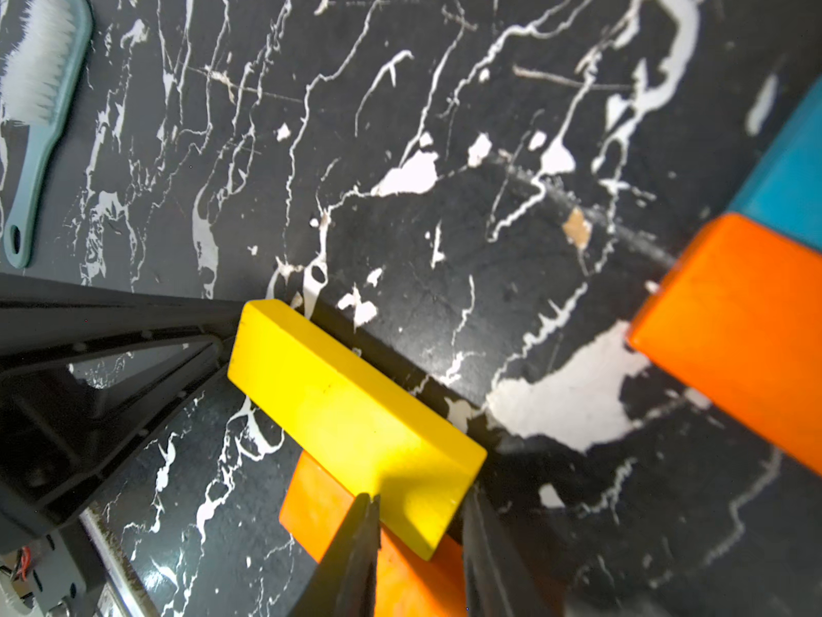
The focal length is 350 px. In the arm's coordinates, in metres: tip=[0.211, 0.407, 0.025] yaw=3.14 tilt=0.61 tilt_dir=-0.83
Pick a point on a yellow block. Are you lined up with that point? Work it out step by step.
Yellow block: pixel (354, 422)
Where the gripper would land, going straight down: (423, 509)
Gap right in the image ≈ -0.015 m
Gap up in the image ≈ 0.024 m
Image right, in the arm's axes = (cos(yaw), sin(yaw)) = (cos(3.14), sin(3.14)) = (-1.000, 0.002)
Image up, in the arm's axes = (-sin(yaw), cos(yaw)) = (-0.002, -1.000)
Move = gap right × image right + gap up × image up = -0.015 × (-1.000, 0.002) + 0.024 × (-0.002, -1.000) = (0.015, -0.024) m
Goal = tip + move = (0.211, 0.407) + (0.015, -0.024) = (0.226, 0.383) m
Distance to move = √(0.015² + (-0.024)²) = 0.028 m
Lined up (within 0.02 m)? 0.028 ≥ 0.02, so no
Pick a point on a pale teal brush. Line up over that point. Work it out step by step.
Pale teal brush: pixel (44, 107)
Where the gripper would land, going straight down: (423, 509)
Gap right in the image ≈ -0.222 m
Gap up in the image ≈ 0.149 m
Image right, in the arm's axes = (cos(yaw), sin(yaw)) = (cos(3.14), sin(3.14)) = (-1.000, 0.002)
Image up, in the arm's axes = (-sin(yaw), cos(yaw)) = (-0.002, -1.000)
Move = gap right × image right + gap up × image up = -0.222 × (-1.000, 0.002) + 0.149 × (-0.002, -1.000) = (0.222, -0.149) m
Goal = tip + move = (0.211, 0.407) + (0.222, -0.149) = (0.433, 0.258) m
Distance to move = √(0.222² + (-0.149)²) = 0.267 m
Lined up to begin with (within 0.02 m)? 0.267 ≥ 0.02, so no
